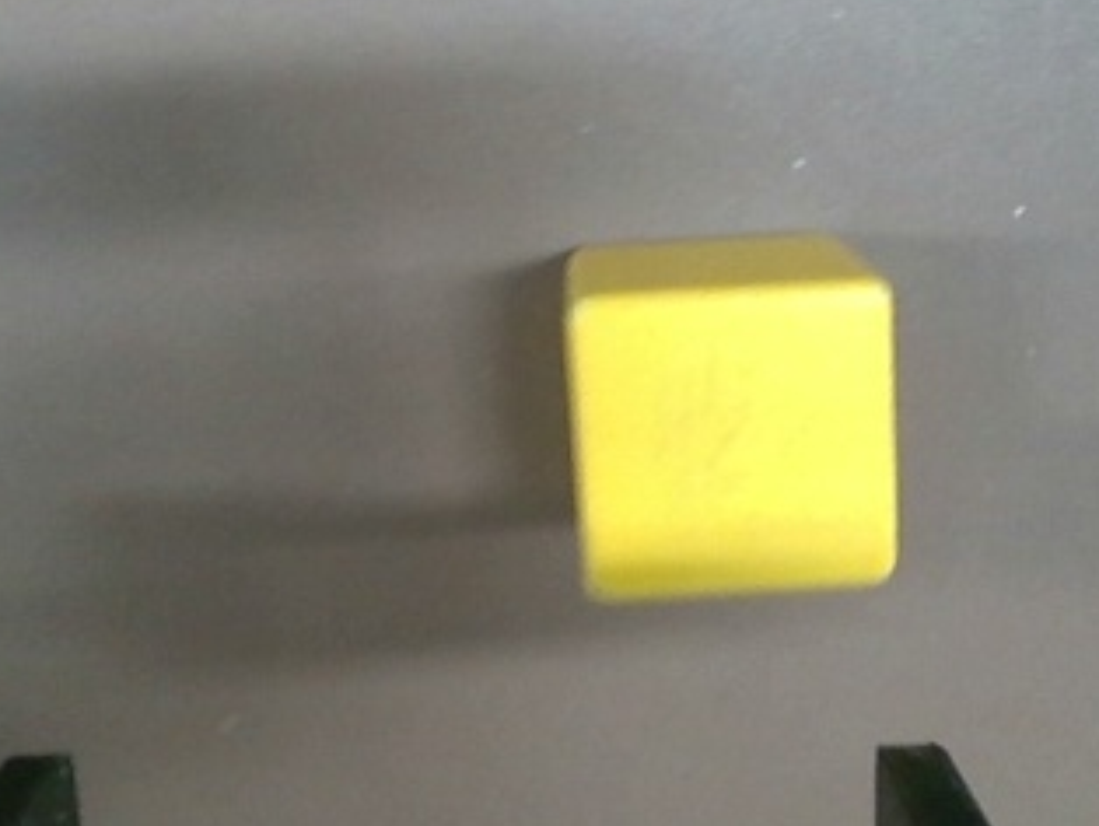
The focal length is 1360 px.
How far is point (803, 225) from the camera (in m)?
0.256
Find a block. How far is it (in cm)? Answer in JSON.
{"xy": [729, 414], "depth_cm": 21.3}
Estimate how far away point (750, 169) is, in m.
0.254
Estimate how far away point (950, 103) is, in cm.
25.2
